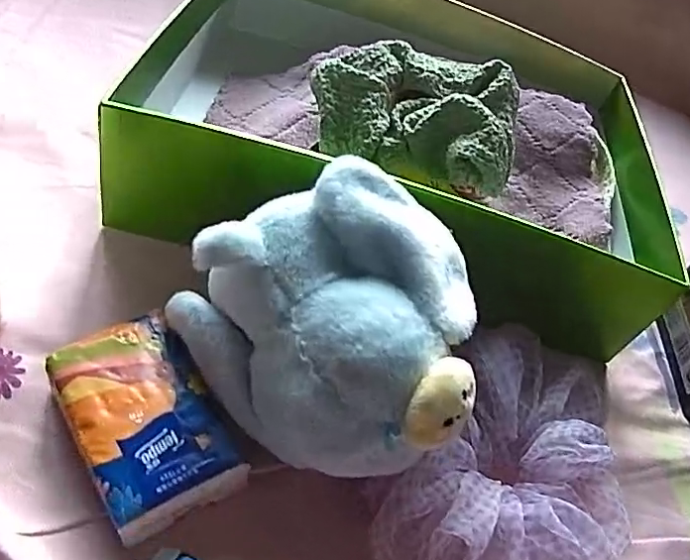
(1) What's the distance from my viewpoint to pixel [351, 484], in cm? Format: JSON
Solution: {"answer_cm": 22.6}
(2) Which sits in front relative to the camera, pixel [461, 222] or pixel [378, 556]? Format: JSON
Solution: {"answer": "pixel [378, 556]"}
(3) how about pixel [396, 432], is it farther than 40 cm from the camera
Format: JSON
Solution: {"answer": false}
